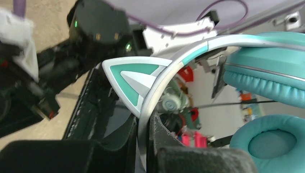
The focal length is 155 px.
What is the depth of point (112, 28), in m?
0.181
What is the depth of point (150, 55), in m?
0.286
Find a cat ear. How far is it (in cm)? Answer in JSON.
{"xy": [133, 81], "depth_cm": 11.9}
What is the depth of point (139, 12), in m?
0.648
